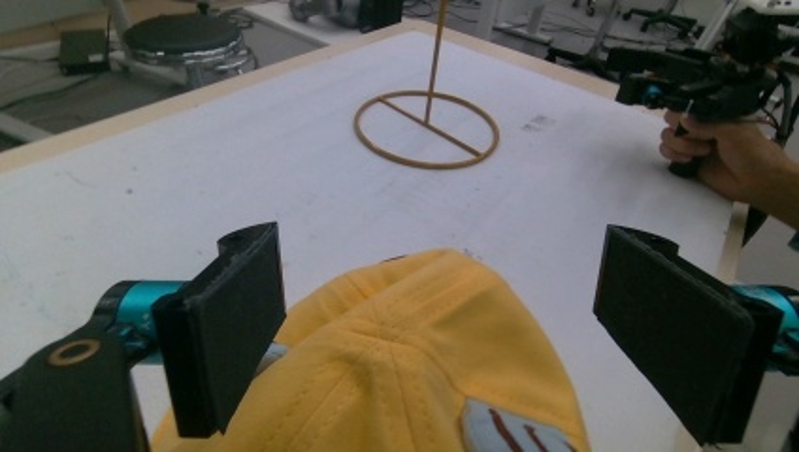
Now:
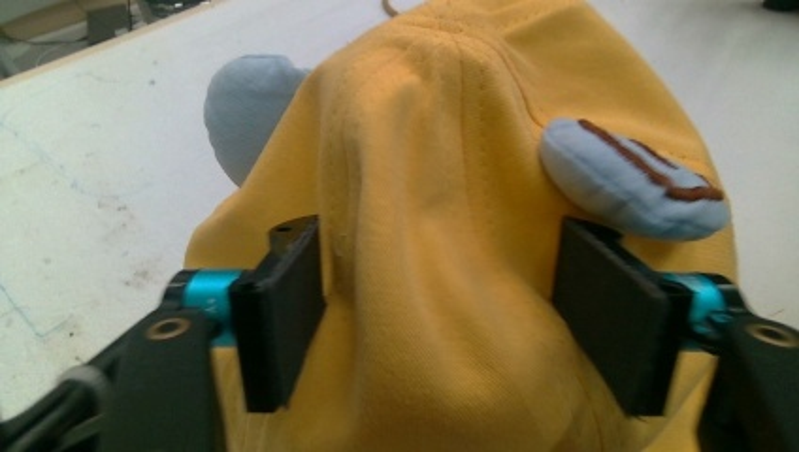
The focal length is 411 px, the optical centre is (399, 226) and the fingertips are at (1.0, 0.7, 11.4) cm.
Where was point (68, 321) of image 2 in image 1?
out of view
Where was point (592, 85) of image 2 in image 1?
[498, 350]
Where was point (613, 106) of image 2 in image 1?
[512, 366]
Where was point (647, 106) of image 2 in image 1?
[536, 365]
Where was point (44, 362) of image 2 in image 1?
out of view
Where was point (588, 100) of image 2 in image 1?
[495, 362]
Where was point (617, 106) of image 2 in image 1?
[515, 366]
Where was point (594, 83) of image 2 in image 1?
[499, 349]
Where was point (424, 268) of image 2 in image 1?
out of view
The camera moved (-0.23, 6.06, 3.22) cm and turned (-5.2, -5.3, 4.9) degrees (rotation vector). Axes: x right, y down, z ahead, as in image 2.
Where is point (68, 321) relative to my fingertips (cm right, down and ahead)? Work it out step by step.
In image 1: out of view, so can't triangulate
Depth by eye ≈ 17.8 cm
Right of the camera ≈ -14.5 cm
Down from the camera ≈ 4.2 cm
From the fingertips = (right, down, depth) - fingertips = (-14.5, 4.2, 17.8) - (1.0, 0.7, 11.4) = (-15.5, 3.5, 6.4) cm
Between the fingers? no
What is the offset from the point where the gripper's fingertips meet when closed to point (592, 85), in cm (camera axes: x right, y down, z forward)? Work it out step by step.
In image 1: (498, 350)
Lens distortion: small
Without the rotation = (498, 350) rotated by (5.2, 5.3, -4.9) degrees = (545, 303)
Disparity in y = 303 - 85 = 218 px
Pixels from centre = 303 - 226 = 77 px
Depth = (focal length * move down - pixels from centre * move ahead) / disparity = (411 * 6.06 - 77 * 3.22) / 218 = (2490.66 - 247.94) / 218 = 2242.72 / 218 = 10.3 cm
Right of the camera = (x - centre x) * depth / focal length = (592 - 399) * 10.3 / 411 = 4.8 cm
Down from the camera = (y - centre y) * depth / focal length = (85 - 226) * 10.3 / 411 = -3.5 cm
From the fingertips = (right, down, depth) - fingertips = (4.8, -3.5, 10.3) - (1.0, 0.7, 11.4) = (3.8, -4.2, -1.1) cm
Between the fingers? no
